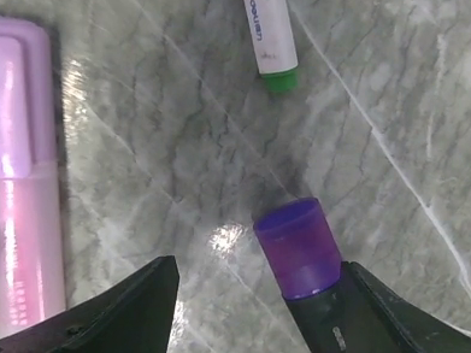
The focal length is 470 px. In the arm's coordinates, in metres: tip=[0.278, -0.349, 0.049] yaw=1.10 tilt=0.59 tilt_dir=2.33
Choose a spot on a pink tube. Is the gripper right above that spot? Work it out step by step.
Pink tube: at (6, 51)
Where the gripper would land: (242, 231)
Offset right in the picture ~ -0.067 m
Offset up in the picture ~ 0.066 m
Picture right, in the arm's axes = (cos(yaw), sin(yaw)) = (cos(1.10), sin(1.10)) = (0.454, 0.891)
Picture up, in the arm's axes = (-sin(yaw), cos(yaw)) = (-0.891, 0.454)
Move = offset right * picture right + offset up * picture up = -0.067 * (0.454, 0.891) + 0.066 * (-0.891, 0.454) = (-0.089, -0.030) m
Goal = tip + move = (0.278, -0.349) + (-0.089, -0.030) = (0.189, -0.379) m
Length of the move = sqrt((-0.089)**2 + (-0.030)**2) = 0.094 m
Lined up (within 0.02 m)? 0.094 >= 0.02, so no
